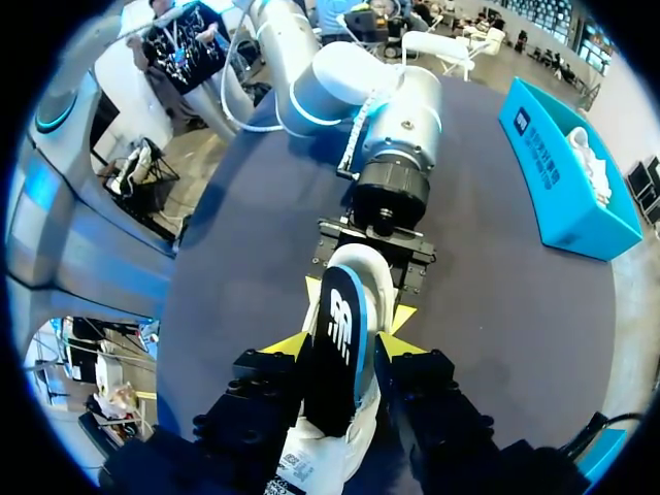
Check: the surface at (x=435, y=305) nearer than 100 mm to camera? No
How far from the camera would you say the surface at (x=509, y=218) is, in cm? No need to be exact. 28 cm from the camera.
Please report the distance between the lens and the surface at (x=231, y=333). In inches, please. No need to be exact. Looks like 10 in.
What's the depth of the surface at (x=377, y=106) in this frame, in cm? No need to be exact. It's about 23 cm away.
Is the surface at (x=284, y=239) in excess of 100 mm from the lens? Yes
